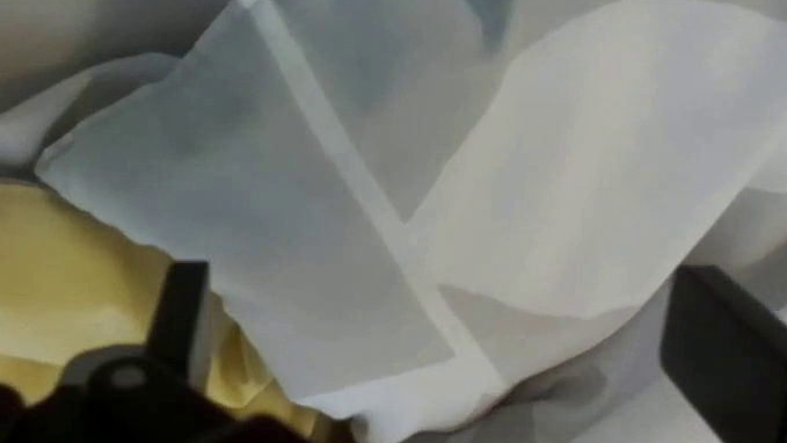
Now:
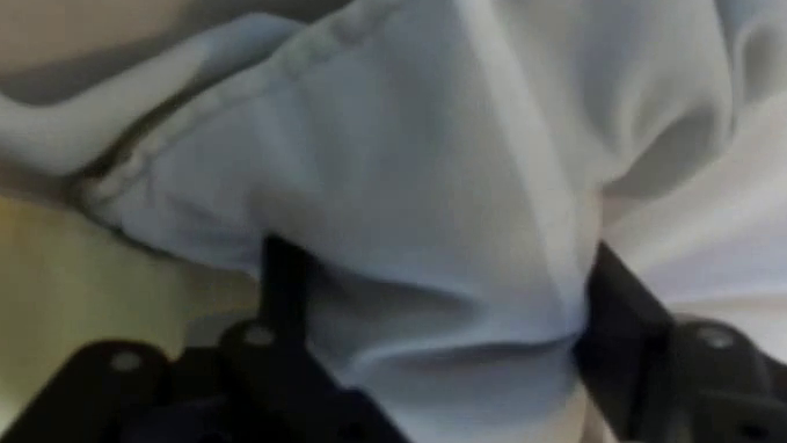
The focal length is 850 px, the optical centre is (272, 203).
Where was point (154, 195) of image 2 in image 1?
[64, 178]
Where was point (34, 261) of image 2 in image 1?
out of view
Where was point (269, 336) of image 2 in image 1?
on the gripper
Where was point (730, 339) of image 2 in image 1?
on the gripper
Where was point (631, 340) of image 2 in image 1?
on the gripper
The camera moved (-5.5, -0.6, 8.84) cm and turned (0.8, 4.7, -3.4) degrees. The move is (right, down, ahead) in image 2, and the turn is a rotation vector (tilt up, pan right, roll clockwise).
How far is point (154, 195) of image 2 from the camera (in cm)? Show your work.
In image 1: (64, 178)
Lens distortion: small
With the camera's turn undone = (64, 178) rotated by (-0.8, -4.7, 3.4) degrees = (-10, 175)
Parallax in x = -10 - 154 = -164 px
Pixels from centre = -10 - 272 = -282 px
Depth = (focal length · move right - pixels from centre · move ahead) / parallax = (850 · (-5.5) - (-282) · 8.84) / (-164) = (-4675 - (-2492.88)) / (-164) = -2182.12 / (-164) = 13.3 cm
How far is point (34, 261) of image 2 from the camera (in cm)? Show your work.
In image 1: out of view, so can't triangulate
Depth by eye ≈ 12.5 cm
